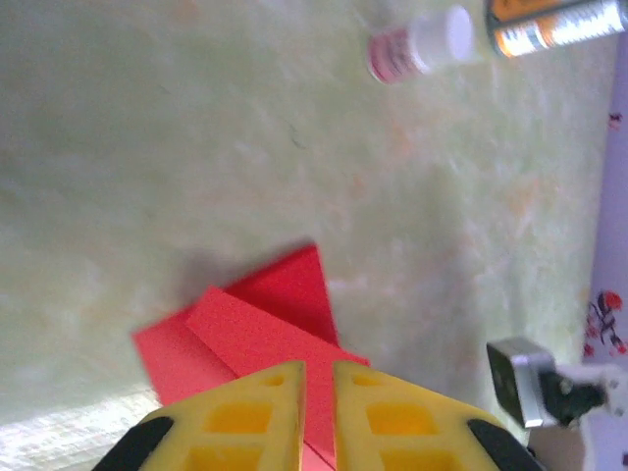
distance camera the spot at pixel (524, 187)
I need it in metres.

0.391

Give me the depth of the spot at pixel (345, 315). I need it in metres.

0.229

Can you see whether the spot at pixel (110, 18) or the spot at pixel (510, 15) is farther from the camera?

spot at pixel (510, 15)

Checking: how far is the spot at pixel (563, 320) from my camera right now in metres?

0.525

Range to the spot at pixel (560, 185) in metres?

0.467

